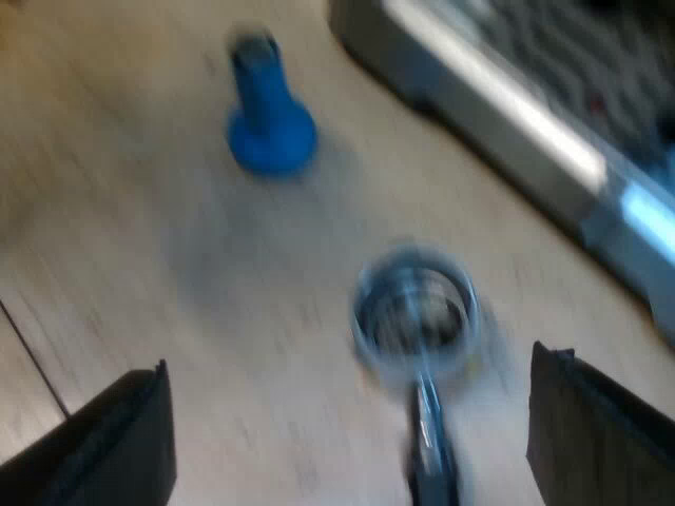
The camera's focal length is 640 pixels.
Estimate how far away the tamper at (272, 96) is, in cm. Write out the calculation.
True size ≈ 7.5 cm
Endpoints: (272, 37), (272, 176)
Size in the image = 176 − 37 = 139 px
Distance = focal length × true size ÷ size in the image = 640 × 7.5 ÷ 139 = 34.5 cm
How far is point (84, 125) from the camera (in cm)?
38.3
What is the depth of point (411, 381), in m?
0.297
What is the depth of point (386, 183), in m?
0.365
